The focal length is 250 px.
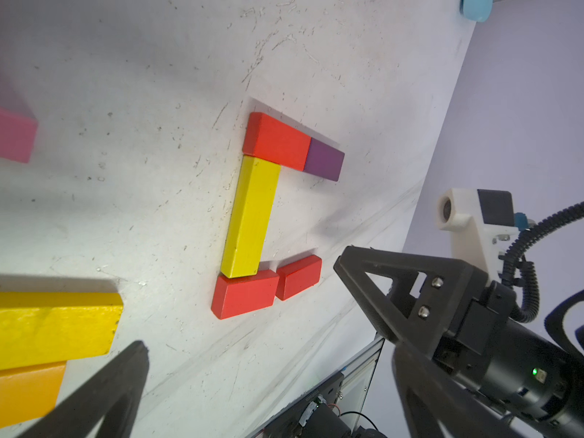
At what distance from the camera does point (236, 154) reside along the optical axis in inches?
7.09

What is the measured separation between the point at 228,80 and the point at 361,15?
0.168m

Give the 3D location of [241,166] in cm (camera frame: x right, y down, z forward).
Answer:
(-3.9, -3.7, 18.4)

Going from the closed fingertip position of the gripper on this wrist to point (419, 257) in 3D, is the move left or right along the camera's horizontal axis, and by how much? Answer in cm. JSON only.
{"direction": "right", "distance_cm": 9.9}

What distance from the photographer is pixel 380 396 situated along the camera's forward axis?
67.3cm

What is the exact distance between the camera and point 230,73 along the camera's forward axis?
0.524 ft

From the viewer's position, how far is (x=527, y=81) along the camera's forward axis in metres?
0.485

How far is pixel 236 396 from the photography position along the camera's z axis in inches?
10.39

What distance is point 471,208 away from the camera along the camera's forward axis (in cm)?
21.7

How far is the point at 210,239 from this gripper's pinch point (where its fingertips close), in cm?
11.0

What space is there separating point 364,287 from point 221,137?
14.7 cm

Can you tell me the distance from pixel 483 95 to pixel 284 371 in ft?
1.993

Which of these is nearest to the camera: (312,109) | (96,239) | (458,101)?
(96,239)

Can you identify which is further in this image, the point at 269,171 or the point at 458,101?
the point at 458,101

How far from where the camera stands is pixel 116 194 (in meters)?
0.129

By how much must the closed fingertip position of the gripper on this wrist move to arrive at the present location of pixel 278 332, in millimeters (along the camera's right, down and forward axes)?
(-10, 76, 195)

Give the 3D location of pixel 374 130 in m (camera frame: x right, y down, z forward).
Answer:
(0.103, -0.106, 0.322)

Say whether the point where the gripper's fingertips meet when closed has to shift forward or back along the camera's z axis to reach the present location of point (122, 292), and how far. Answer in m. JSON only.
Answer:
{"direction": "forward", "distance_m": 0.050}

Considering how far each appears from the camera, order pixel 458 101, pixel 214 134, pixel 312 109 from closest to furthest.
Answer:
pixel 214 134 → pixel 312 109 → pixel 458 101

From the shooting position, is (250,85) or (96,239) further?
(250,85)

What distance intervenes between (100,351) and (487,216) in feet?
0.948

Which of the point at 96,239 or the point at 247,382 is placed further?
the point at 247,382

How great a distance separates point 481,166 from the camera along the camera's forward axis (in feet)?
1.700

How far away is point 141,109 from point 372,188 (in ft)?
1.014

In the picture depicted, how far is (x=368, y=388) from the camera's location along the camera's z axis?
2.265ft

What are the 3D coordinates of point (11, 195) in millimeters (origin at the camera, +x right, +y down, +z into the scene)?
(-125, -10, 99)

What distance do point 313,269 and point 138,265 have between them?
0.182m
